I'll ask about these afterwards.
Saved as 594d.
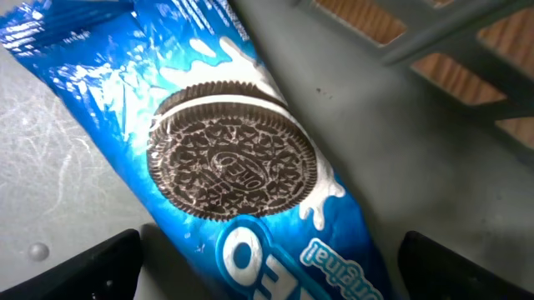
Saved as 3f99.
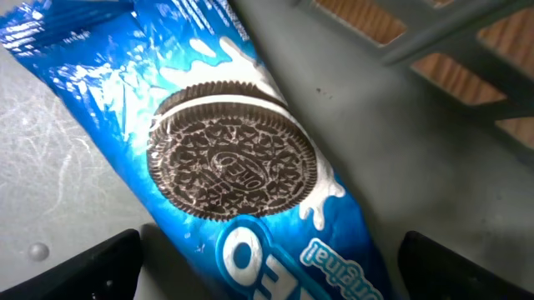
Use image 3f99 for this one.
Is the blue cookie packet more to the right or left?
left
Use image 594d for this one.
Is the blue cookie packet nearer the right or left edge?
left
